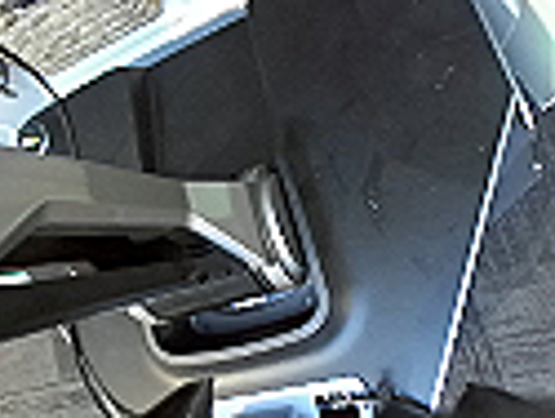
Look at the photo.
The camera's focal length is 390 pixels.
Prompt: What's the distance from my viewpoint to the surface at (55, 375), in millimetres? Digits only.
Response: 899

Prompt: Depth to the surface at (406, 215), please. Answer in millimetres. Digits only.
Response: 379

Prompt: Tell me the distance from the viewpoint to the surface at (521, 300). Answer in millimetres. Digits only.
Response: 595

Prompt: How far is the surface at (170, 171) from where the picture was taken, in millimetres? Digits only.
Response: 515

